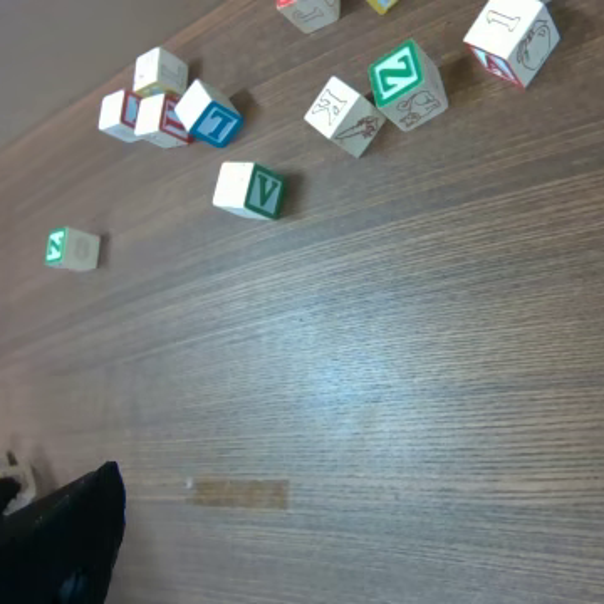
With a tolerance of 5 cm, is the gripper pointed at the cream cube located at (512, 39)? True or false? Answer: false
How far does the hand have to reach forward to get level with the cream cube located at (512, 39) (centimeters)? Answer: 21.2 cm
